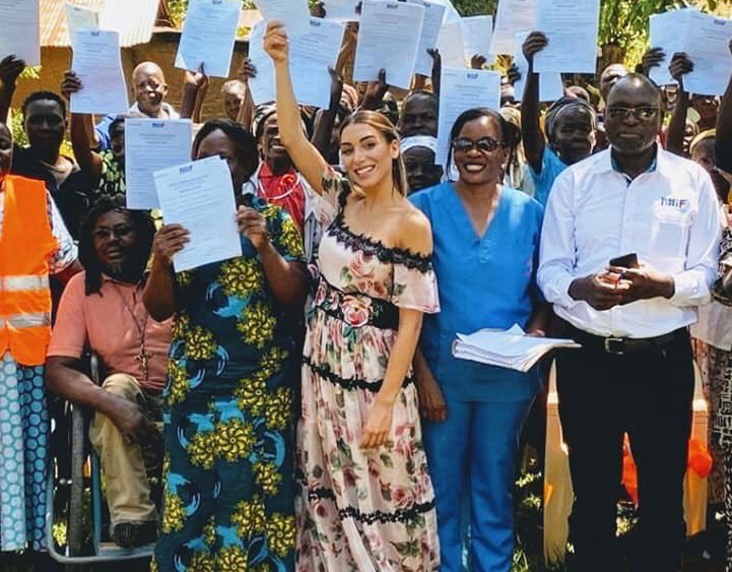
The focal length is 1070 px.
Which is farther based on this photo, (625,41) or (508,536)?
(625,41)

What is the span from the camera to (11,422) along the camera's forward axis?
456 cm

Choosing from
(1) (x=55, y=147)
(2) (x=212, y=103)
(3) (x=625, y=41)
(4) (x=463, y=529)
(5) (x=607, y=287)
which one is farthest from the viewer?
(2) (x=212, y=103)

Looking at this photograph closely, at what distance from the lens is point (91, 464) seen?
177 inches

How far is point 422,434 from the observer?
4.22 m

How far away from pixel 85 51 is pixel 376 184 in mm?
1909

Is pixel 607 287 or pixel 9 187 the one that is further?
pixel 9 187

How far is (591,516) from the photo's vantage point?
13.9ft

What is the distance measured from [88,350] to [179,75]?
18965 mm

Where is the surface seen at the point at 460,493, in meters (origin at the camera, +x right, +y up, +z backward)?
(0.37, -0.82, -4.28)

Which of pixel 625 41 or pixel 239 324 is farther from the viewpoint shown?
pixel 625 41

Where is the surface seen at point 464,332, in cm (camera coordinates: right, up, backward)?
(38, -18, -415)

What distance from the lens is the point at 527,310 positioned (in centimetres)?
424

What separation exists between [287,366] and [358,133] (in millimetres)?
952

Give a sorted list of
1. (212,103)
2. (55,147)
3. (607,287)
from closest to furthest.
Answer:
(607,287)
(55,147)
(212,103)

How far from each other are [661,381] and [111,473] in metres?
2.24

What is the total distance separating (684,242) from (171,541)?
228 cm

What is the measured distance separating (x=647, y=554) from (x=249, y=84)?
9.31ft

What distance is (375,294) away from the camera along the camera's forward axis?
399 centimetres

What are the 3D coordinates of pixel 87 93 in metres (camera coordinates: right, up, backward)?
(-1.33, 0.91, -5.07)

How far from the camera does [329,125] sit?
4878mm

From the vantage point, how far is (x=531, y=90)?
16.4 feet

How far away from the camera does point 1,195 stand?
457 centimetres
